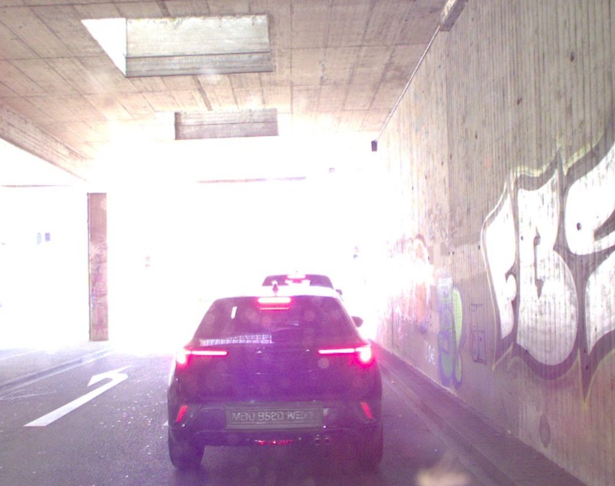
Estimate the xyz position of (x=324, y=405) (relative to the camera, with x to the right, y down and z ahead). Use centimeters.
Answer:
(12, 126, 439)

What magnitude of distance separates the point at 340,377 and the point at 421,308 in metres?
5.09

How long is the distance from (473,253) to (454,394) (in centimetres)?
189

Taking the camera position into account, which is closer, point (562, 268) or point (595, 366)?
point (595, 366)

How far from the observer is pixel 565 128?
4.36 meters

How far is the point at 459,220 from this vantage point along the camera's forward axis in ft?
23.3

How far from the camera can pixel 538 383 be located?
190 inches

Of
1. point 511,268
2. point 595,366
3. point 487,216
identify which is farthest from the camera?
point 487,216

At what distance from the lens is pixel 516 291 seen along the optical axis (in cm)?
530

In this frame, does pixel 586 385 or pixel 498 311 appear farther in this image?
pixel 498 311

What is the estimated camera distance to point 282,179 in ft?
58.8

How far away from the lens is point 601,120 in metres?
3.90

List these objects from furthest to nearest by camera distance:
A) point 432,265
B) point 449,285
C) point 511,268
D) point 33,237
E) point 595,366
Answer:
point 33,237 → point 432,265 → point 449,285 → point 511,268 → point 595,366

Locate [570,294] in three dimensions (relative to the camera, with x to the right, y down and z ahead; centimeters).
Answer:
(195, 39, 427)

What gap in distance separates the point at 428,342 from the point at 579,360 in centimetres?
464

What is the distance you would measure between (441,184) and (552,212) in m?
3.31

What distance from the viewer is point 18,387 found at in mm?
8535

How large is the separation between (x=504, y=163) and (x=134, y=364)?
8332mm

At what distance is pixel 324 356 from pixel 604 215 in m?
2.22

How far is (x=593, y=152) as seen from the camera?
13.2 feet

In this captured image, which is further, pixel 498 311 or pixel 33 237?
pixel 33 237

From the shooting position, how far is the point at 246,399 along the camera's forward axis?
4.33 meters

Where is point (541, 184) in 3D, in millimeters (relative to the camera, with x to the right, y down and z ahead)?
(1907, -452, 4752)
